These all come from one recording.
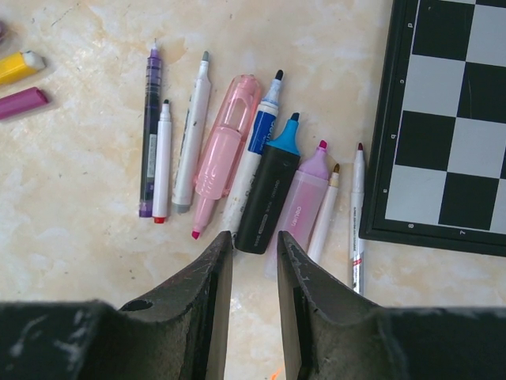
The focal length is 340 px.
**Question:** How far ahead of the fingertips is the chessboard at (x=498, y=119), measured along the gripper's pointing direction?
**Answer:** 98 mm

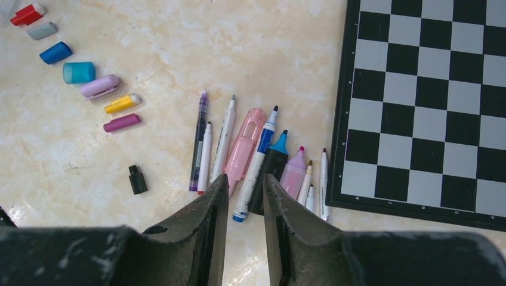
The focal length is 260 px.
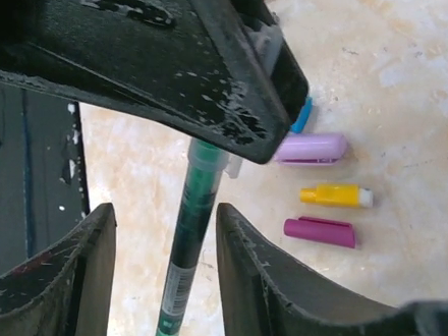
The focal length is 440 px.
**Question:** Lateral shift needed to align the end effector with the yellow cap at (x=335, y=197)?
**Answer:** right 96 mm

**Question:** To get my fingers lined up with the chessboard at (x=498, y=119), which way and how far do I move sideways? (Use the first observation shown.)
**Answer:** right 157 mm

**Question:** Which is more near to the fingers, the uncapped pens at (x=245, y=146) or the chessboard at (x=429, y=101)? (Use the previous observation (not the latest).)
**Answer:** the uncapped pens

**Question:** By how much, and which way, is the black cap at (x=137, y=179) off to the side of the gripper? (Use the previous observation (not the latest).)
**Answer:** left 128 mm

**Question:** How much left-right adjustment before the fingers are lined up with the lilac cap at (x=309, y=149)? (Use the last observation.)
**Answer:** right 83 mm

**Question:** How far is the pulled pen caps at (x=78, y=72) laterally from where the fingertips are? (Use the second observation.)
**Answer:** left 206 mm

